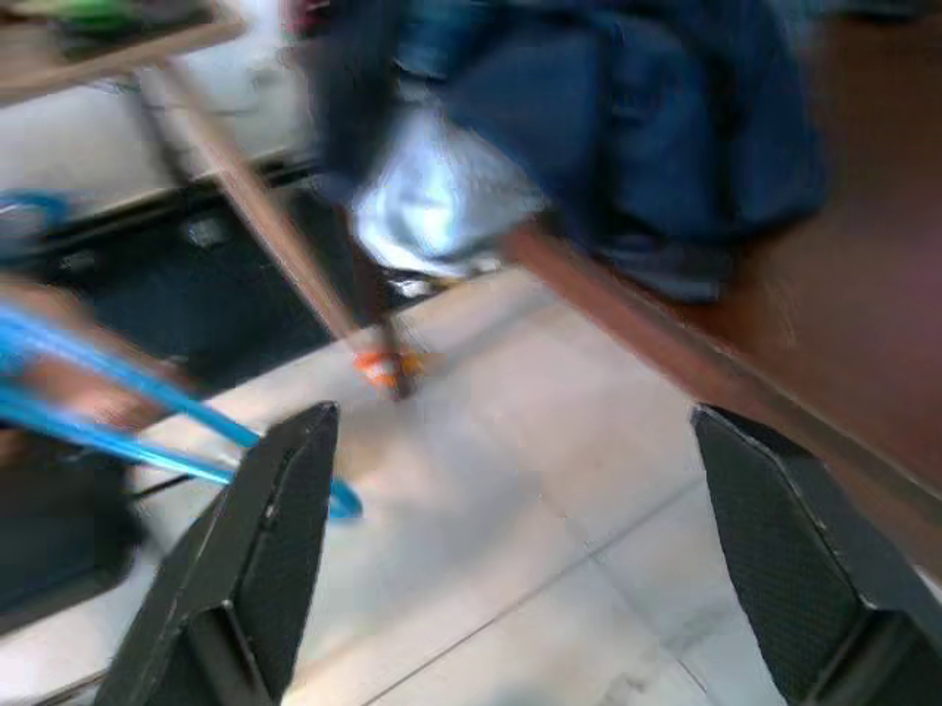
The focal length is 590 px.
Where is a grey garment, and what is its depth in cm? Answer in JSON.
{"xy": [443, 194], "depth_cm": 32.1}
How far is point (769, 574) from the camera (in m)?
0.08
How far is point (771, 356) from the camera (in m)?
0.29
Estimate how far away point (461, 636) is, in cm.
86.4
